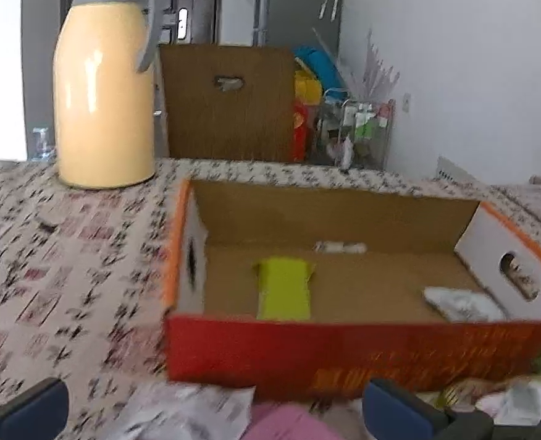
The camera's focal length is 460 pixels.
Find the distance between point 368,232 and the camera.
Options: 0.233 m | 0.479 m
0.479 m

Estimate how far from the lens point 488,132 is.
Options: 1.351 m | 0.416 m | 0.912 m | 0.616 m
1.351 m

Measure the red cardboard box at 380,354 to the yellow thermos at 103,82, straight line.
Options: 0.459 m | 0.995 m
0.459 m

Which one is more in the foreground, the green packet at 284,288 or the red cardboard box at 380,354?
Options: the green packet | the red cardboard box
the red cardboard box

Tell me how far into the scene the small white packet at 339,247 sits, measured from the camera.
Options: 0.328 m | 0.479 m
0.479 m

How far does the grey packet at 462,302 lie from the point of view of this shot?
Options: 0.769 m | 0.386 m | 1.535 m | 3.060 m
0.386 m

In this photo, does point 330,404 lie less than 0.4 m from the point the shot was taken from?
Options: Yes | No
Yes

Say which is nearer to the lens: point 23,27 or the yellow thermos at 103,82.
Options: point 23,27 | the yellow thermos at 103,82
the yellow thermos at 103,82

